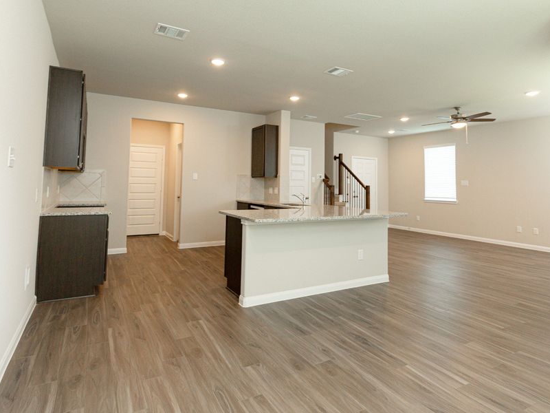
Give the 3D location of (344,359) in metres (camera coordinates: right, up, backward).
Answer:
(0.46, -1.02, -2.16)

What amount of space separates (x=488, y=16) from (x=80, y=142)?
13.4ft

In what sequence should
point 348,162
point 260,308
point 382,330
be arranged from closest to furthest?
1. point 382,330
2. point 260,308
3. point 348,162

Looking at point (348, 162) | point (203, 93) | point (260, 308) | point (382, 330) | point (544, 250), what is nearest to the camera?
point (382, 330)

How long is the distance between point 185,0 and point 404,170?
26.6ft

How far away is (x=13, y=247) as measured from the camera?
2137 millimetres

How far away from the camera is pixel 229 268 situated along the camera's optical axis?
365cm

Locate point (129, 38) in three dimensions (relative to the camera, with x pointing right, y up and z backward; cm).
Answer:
(-150, 173, -336)

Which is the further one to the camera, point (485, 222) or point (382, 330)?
point (485, 222)

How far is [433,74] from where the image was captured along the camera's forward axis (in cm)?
425

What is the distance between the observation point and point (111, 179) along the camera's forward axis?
5.42 meters

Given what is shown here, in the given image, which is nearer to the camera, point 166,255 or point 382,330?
point 382,330

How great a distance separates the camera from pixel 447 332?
103 inches

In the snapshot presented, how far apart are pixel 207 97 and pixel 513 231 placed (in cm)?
682

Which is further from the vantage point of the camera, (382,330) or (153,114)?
(153,114)

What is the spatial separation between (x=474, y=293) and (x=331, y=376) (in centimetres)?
252

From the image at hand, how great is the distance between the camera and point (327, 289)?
3616mm

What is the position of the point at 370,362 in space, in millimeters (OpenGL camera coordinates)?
(628, -1022, -2130)

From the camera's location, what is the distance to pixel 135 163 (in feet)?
24.6

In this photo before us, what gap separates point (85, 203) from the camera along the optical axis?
16.5 ft

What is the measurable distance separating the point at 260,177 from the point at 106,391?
4.95 m

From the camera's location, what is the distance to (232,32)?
3.18m

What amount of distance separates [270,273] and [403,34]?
2684 millimetres
